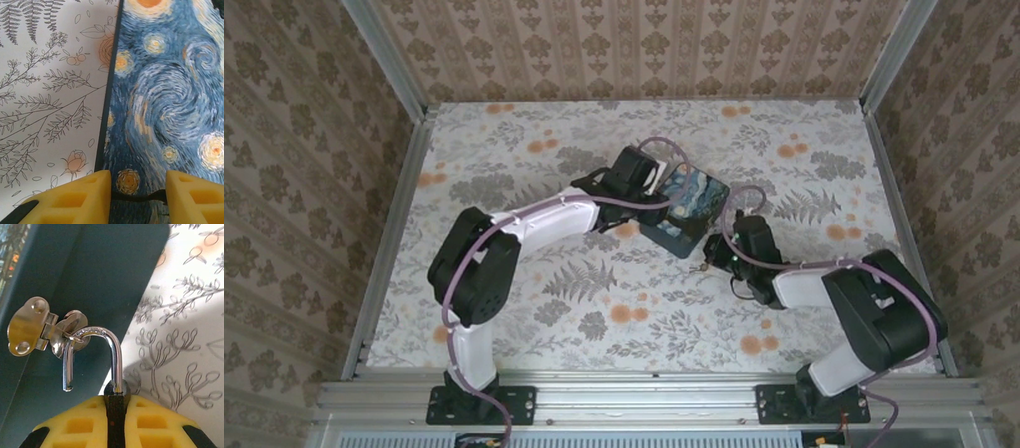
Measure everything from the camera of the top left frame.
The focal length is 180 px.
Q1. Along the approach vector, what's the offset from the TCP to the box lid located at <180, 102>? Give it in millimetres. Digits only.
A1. 32

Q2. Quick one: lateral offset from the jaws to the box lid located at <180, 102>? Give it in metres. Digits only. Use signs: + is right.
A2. 0.025

